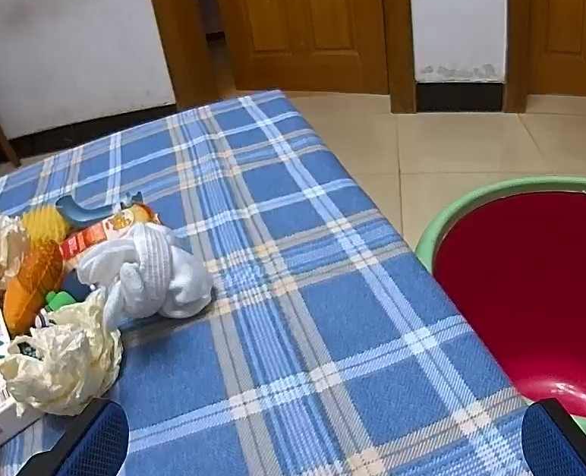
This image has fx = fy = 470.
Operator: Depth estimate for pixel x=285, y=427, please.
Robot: Approximately 18.5 centimetres
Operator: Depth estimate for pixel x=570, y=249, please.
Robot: Approximately 36.9 centimetres
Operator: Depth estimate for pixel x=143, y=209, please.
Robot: Approximately 31.1 centimetres
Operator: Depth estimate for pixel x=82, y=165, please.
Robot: Approximately 45.8 centimetres
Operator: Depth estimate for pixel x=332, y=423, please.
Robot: Approximately 18.2 centimetres
